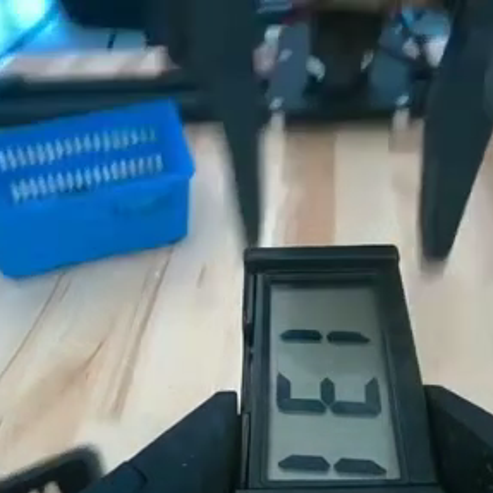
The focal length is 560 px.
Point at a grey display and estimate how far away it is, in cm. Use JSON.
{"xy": [330, 423], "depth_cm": 9.6}
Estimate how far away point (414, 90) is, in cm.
48.4
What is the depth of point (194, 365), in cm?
31.3
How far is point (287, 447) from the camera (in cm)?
9.3
